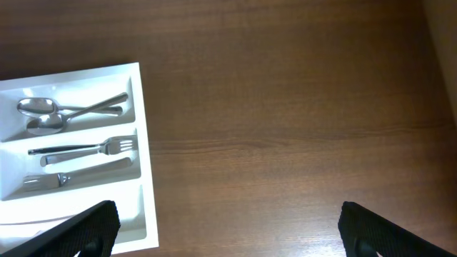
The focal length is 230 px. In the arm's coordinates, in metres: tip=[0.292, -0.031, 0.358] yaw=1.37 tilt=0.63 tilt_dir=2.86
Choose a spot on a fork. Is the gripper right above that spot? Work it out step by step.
Fork: at (116, 145)
Spot straight below the gripper: (216, 183)
Offset right in the picture ≈ -0.196 m
Offset up in the picture ≈ 0.071 m
Picture right, in the arm's axes = (cos(yaw), sin(yaw)) = (cos(1.37), sin(1.37)) = (0.199, 0.980)
Picture up, in the arm's axes = (-sin(yaw), cos(yaw)) = (-0.980, 0.199)
Move = offset right · picture right + offset up · picture up = -0.196 · (0.199, 0.980) + 0.071 · (-0.980, 0.199) = (-0.109, -0.178) m
Goal = tip + move = (0.292, -0.031) + (-0.109, -0.178) = (0.183, -0.209) m
Distance to move = √((-0.109)² + (-0.178)²) = 0.209 m
Lined up (within 0.02 m)? 0.209 ≥ 0.02, so no
